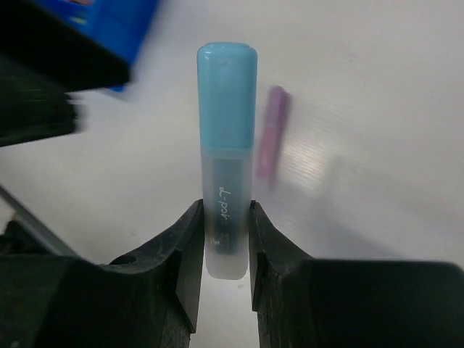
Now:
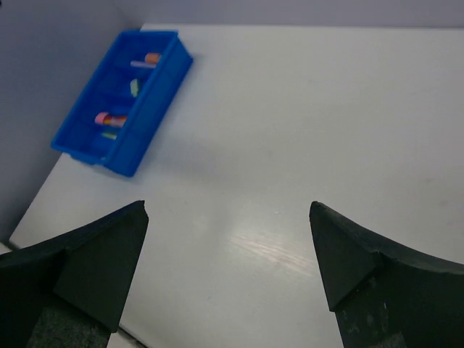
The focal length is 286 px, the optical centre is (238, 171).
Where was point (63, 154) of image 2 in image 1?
hidden
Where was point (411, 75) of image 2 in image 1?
out of view
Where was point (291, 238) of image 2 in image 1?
[376, 216]
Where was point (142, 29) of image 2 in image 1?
out of view
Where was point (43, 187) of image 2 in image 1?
hidden
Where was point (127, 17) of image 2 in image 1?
out of view
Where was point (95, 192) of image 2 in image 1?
hidden
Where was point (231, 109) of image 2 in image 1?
out of view
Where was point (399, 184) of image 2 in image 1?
out of view
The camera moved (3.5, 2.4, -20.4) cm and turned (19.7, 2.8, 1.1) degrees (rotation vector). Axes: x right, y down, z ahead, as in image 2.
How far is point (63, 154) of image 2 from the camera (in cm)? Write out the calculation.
Match in image 1: hidden, so can't triangulate
Depth by eye ~ 73.9 cm
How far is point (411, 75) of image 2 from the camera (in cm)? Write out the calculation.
Match in image 1: out of view, so can't triangulate
Depth by eye ~ 48.0 cm
